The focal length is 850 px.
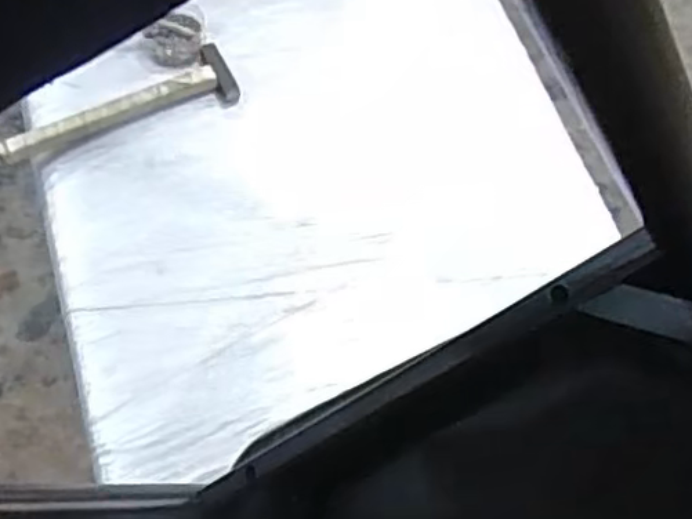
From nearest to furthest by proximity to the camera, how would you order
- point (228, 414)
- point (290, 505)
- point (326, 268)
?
point (290, 505) → point (228, 414) → point (326, 268)

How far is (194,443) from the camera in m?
0.682

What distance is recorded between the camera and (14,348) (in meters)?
1.406

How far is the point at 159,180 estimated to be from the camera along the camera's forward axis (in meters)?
0.801

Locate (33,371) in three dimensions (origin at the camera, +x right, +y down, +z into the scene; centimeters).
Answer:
(-52.8, 19.0, 139.3)

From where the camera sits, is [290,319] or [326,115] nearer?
[290,319]

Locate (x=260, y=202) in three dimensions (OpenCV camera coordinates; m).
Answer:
(-0.082, -0.053, 0.790)

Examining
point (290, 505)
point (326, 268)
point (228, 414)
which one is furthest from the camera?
point (326, 268)

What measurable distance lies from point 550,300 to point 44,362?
44.85 inches

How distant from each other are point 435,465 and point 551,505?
0.237 feet

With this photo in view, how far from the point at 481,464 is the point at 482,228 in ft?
1.028

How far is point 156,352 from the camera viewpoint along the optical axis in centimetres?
71.6

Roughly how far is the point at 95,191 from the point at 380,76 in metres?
0.313

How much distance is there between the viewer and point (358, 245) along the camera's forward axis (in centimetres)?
77.9

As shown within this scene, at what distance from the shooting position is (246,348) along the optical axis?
71.8 centimetres

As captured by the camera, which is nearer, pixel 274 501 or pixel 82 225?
pixel 274 501

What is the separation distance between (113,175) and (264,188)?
0.471ft

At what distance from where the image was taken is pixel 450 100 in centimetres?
87.8

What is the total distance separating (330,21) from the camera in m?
0.916

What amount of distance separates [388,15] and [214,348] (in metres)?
0.426

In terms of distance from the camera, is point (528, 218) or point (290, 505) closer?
point (290, 505)

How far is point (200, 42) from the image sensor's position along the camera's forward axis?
0.862 m

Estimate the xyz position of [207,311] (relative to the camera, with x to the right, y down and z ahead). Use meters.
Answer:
(-0.123, 0.046, 0.736)
